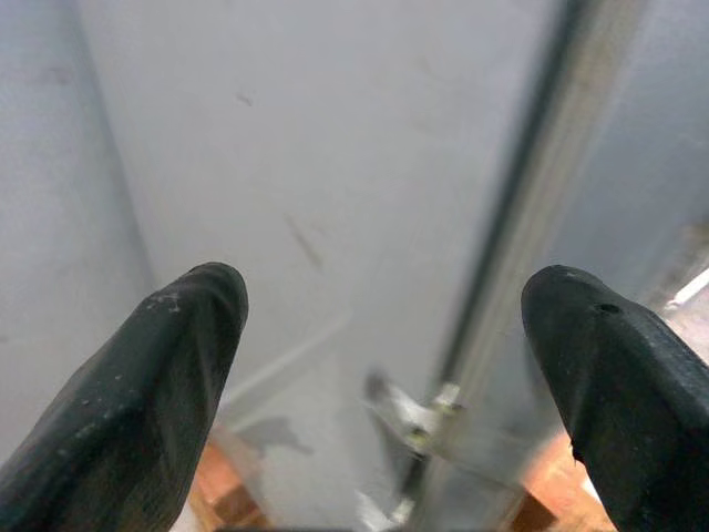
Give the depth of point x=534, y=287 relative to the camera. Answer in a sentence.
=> It's about 10 centimeters away.
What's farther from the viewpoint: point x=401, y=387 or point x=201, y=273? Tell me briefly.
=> Point x=401, y=387.
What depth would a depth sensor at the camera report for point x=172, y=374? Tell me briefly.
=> About 7 centimeters from the camera.
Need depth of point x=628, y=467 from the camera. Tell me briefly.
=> Around 7 centimeters.
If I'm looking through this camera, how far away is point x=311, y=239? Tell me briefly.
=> Depth: 24 centimeters.
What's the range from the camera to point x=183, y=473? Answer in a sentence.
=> It's about 7 centimeters away.
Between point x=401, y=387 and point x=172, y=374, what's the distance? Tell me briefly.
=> Estimated: 16 centimeters.
